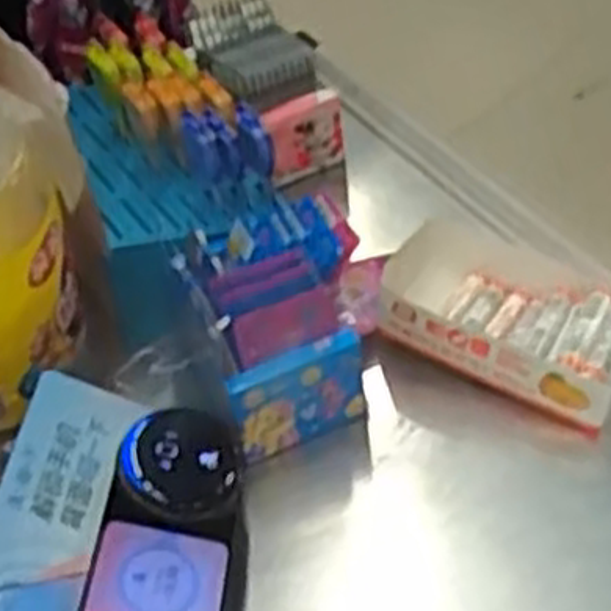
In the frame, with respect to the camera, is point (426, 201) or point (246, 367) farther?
point (426, 201)

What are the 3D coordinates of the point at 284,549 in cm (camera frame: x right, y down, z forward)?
(-1.2, 14.5, 70.1)

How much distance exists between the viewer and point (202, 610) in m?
0.618

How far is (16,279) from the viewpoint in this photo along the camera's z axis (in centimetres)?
66.3

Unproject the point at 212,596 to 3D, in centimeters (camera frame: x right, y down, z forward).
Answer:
(-4.9, 15.3, 62.4)

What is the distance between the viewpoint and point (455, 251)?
0.811 m

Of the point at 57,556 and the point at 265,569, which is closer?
the point at 57,556

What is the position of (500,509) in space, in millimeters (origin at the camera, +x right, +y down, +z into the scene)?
(119, 123, 697)

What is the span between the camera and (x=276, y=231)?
777mm

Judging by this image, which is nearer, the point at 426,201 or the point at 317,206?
the point at 317,206

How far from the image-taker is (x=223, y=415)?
0.706 m

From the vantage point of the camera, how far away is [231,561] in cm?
64.3

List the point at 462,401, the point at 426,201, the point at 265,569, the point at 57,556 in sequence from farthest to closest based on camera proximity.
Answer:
the point at 426,201 > the point at 462,401 > the point at 265,569 > the point at 57,556

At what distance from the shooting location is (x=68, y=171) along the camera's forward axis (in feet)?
2.325

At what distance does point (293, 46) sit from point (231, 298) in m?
0.314

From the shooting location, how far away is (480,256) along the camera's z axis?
80.2cm

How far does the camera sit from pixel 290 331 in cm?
70.5

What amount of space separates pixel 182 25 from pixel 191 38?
4.4cm

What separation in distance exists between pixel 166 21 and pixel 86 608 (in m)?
0.573

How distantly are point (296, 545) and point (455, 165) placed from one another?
1.273 feet

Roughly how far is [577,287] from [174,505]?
30.9 centimetres

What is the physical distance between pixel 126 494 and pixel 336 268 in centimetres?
20.3

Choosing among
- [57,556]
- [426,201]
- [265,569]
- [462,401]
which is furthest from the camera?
[426,201]
